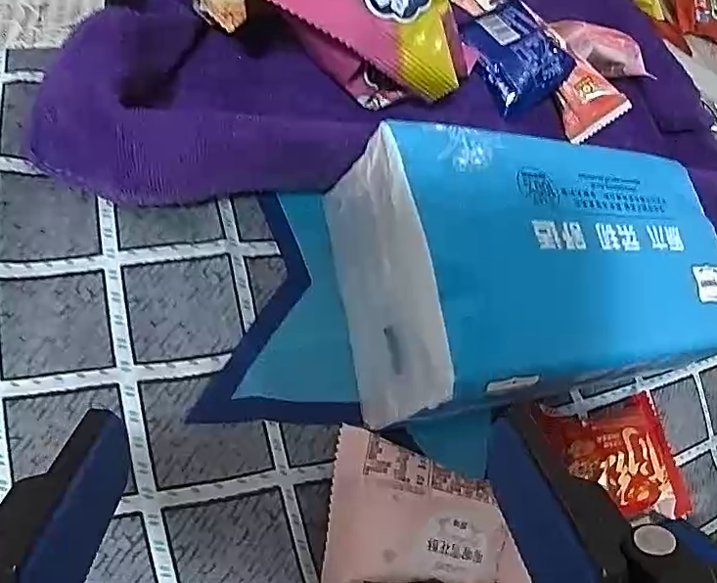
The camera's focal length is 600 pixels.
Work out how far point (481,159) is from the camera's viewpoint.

Maybe 18.0 centimeters.

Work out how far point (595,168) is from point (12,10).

Approximately 24.9 centimeters.

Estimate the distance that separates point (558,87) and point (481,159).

Roughly 14.1 centimeters.

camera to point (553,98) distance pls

Estimated at 29.8 centimeters.

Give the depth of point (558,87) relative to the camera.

Maybe 28.7 centimeters.

